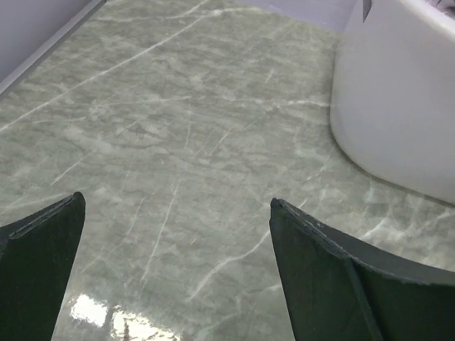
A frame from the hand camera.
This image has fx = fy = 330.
Would the gripper have to move left or right to meet the white oval tub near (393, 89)?

right

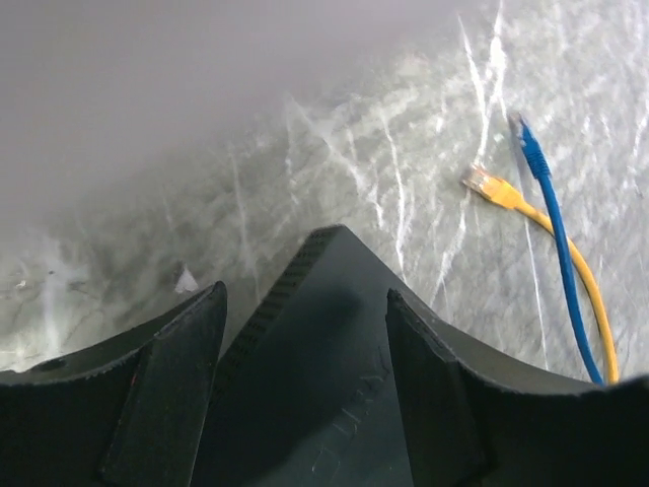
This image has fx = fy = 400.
Would the gripper have to move left or right to meet the yellow plug near (490, 187)?

right

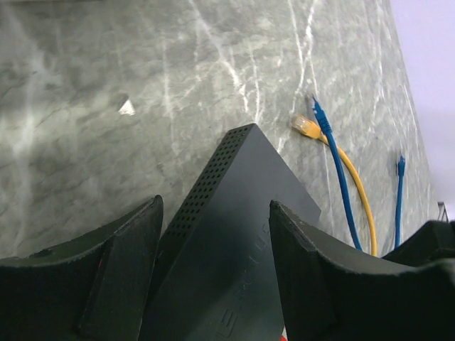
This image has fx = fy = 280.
Would the gripper have to move left or right to meet the yellow plug?

right

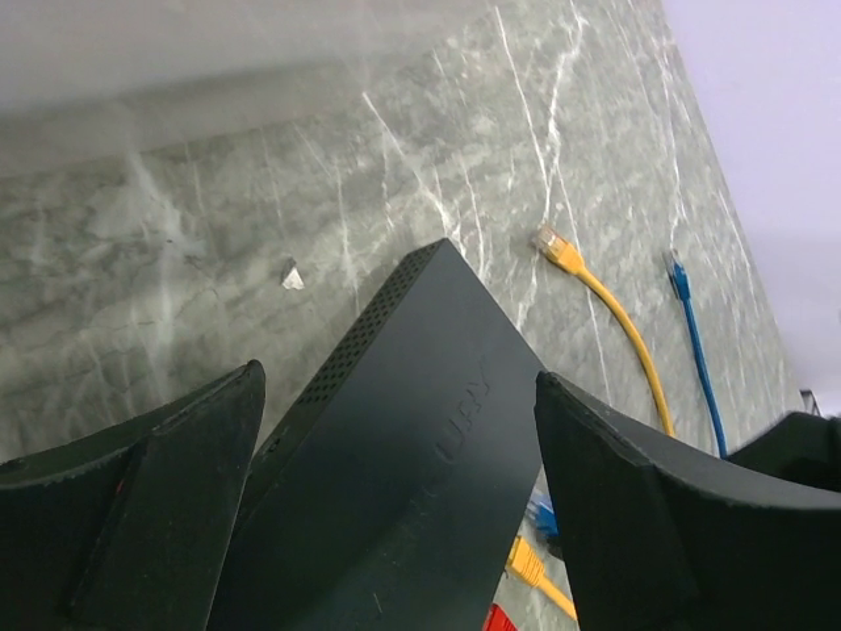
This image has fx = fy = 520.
Would the gripper have to move left or right to meet the yellow plug near (523, 561)?

right

